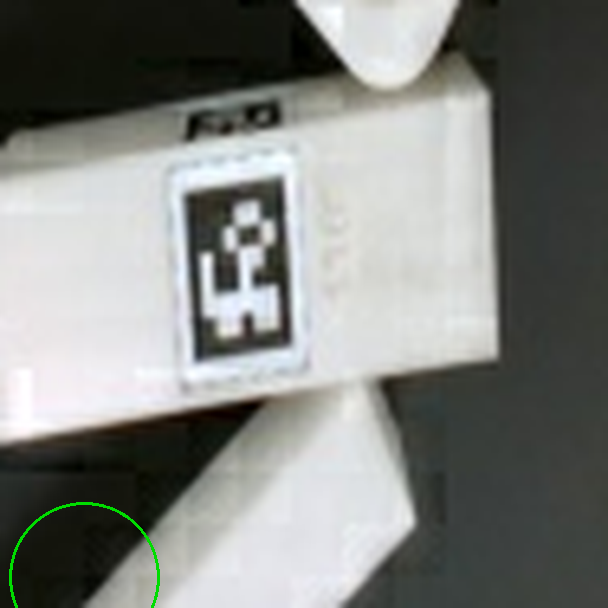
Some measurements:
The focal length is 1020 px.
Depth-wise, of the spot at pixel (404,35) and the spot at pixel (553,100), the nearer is the spot at pixel (404,35).
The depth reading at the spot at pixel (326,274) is 20.3 cm.
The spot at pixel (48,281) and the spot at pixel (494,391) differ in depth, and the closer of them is the spot at pixel (48,281).
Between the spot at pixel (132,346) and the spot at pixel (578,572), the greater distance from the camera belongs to the spot at pixel (578,572).
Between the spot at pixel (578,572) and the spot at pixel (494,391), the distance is 3.2 cm.
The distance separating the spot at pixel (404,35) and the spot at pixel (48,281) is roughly 7.5 cm.
